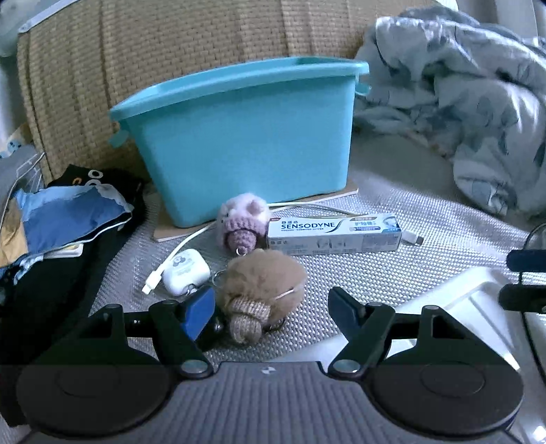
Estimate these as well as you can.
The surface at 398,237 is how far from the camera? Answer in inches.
The depth is 8.4 inches.
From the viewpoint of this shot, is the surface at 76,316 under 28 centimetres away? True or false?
True.
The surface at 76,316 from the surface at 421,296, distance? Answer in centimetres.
I get 28.8 centimetres.
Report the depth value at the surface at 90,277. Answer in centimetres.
It's 21.7 centimetres away.
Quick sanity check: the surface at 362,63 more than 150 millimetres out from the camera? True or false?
True.
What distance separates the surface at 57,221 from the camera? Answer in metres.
About 0.237 metres.
